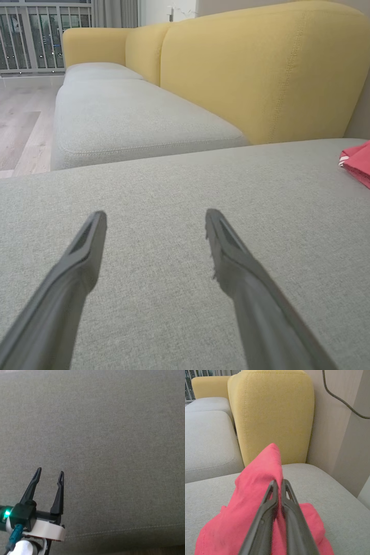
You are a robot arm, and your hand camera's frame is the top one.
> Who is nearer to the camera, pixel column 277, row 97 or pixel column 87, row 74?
pixel column 277, row 97
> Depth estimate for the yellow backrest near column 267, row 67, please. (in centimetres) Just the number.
71.1
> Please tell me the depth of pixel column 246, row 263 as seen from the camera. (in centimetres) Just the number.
7.7
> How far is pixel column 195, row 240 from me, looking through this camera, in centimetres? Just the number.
27.5
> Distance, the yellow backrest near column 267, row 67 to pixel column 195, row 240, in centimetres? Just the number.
62.3
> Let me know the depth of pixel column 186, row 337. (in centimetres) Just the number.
19.4
